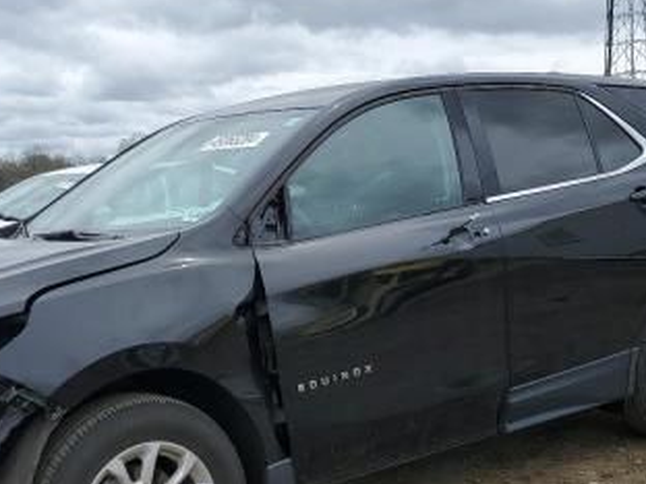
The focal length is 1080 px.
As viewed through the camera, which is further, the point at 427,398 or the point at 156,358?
the point at 427,398

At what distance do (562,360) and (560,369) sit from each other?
0.04 metres

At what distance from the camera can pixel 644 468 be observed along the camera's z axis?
5019 millimetres

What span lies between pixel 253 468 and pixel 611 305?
1.99m

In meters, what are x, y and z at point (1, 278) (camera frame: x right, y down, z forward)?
(-1.04, 0.11, 3.42)

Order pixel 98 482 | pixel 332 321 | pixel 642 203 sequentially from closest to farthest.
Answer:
pixel 98 482 → pixel 332 321 → pixel 642 203

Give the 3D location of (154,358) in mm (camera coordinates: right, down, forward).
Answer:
(-540, 373, 3418)

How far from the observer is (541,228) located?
15.2 ft

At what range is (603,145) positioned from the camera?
5149mm

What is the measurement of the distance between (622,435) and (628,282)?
0.97 m

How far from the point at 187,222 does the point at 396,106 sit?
1.07m

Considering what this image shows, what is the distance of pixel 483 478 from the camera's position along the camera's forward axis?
4.98 m

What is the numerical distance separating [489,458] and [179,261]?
2.32 m

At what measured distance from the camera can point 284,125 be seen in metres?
4.24

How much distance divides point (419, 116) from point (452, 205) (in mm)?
398

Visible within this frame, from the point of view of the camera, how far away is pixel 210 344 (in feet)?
11.7

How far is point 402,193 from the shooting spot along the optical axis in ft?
14.2

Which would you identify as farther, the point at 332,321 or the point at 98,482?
the point at 332,321

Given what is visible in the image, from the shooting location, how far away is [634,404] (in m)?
5.17

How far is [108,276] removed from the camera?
3.50m

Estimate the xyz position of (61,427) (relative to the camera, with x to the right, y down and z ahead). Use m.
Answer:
(-0.81, 0.57, 3.25)

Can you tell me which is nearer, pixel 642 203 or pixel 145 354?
pixel 145 354

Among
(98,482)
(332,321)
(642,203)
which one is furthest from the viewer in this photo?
(642,203)
